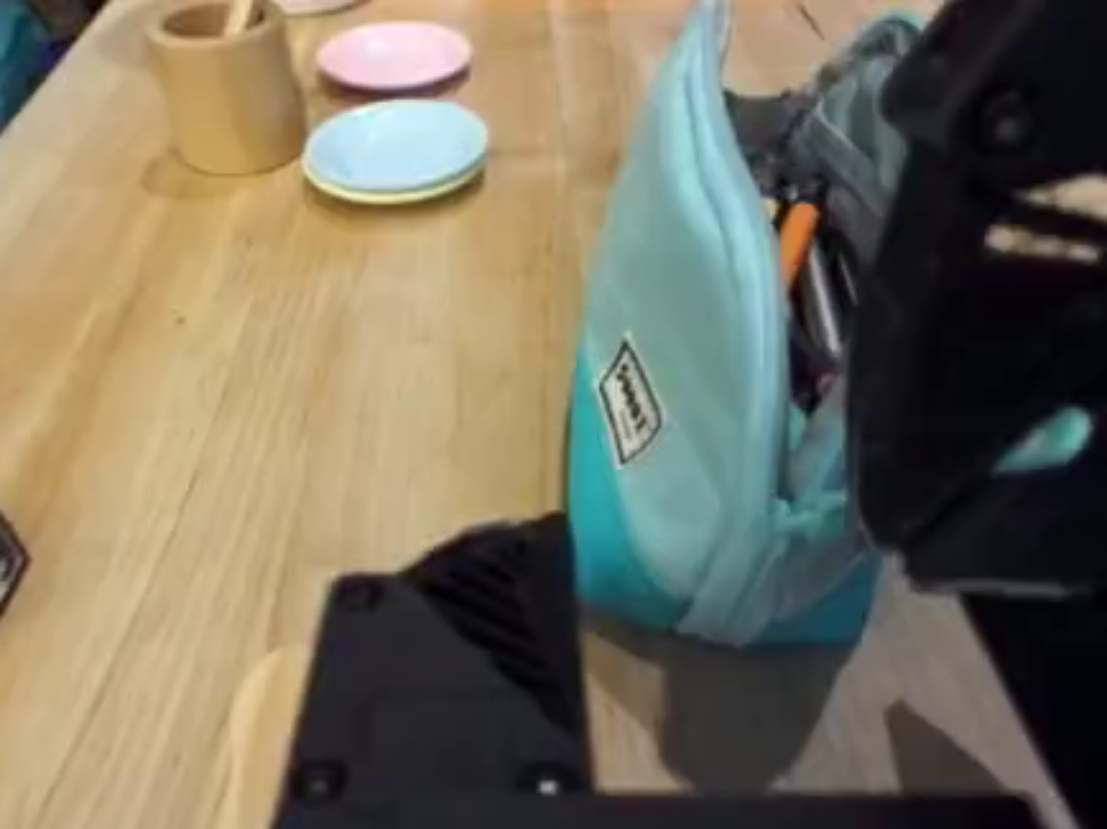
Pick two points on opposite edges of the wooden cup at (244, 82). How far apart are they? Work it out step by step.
True size: about 5.3 cm
Edges: (167, 101), (291, 71)
Size in pixels = sqrt((291 - 167)^2 + (101 - 71)^2) = 128 px
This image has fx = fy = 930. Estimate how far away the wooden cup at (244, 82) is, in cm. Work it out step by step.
Distance from the camera = focal length * true size / size in pixels = 930 * 5.3 / 128 = 38.5 cm
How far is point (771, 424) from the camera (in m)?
0.178
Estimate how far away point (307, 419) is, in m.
0.299
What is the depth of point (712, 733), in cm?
22.0
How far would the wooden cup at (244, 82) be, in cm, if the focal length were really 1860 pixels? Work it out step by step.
Distance from the camera = focal length * true size / size in pixels = 1860 * 5.3 / 128 = 77.0 cm
